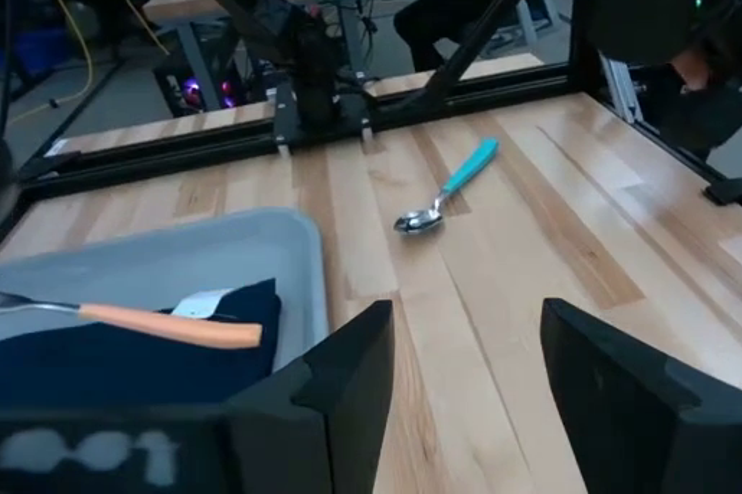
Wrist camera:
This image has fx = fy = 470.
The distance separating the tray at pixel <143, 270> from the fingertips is 424 millimetres.
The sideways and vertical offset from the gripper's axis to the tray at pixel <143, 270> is 277 millimetres to the left and 118 millimetres down.
